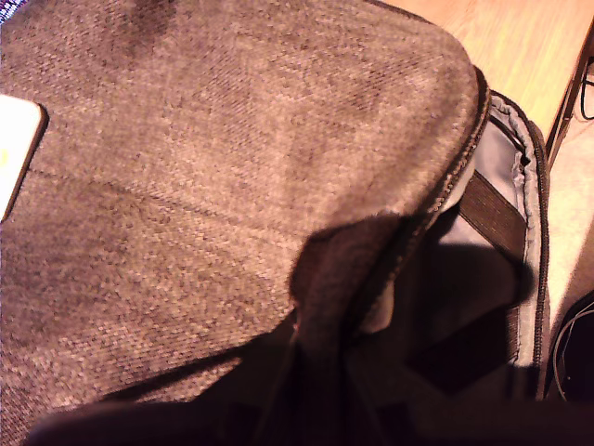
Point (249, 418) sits 2.7 inches from the camera.
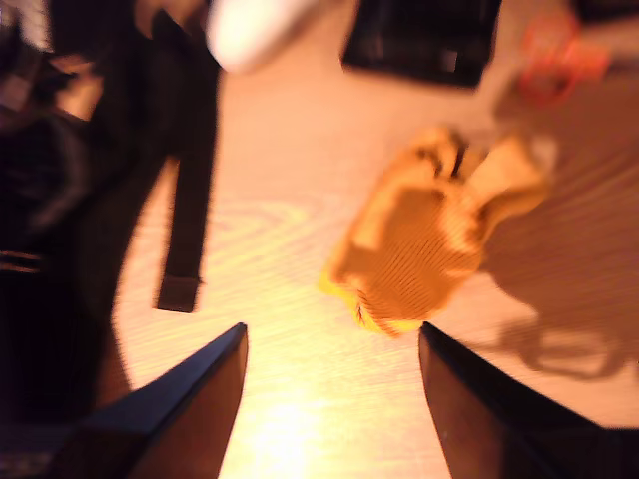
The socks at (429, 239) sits 9.1 inches from the camera.
